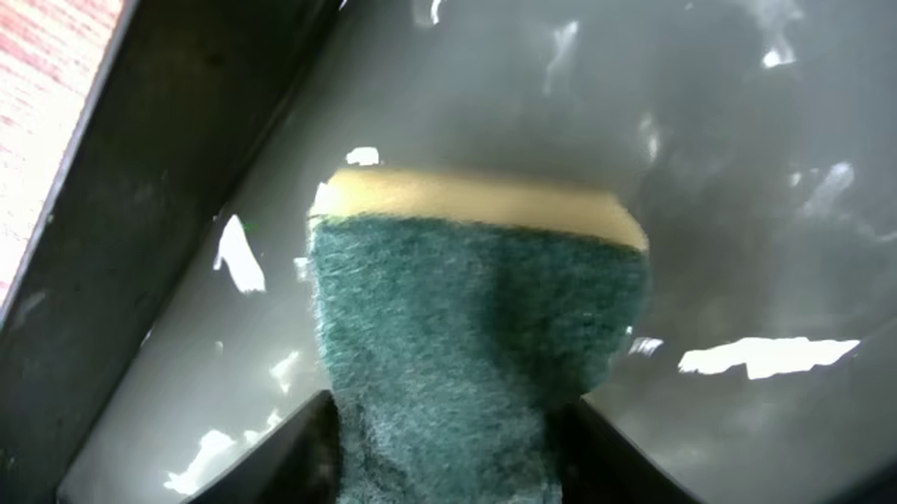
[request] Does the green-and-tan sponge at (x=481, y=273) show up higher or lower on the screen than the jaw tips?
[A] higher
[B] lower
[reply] A
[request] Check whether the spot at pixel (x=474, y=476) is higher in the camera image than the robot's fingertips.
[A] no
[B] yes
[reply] A
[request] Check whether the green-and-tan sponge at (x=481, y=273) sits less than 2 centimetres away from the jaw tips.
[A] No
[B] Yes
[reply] A
